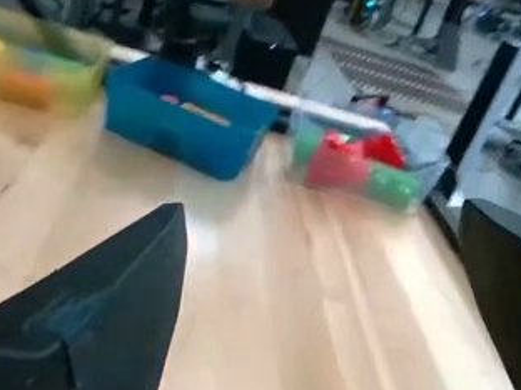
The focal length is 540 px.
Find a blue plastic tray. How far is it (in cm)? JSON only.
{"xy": [212, 145], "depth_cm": 60.2}
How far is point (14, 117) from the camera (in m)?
0.59
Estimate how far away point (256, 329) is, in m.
0.42
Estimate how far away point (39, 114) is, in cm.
61.7
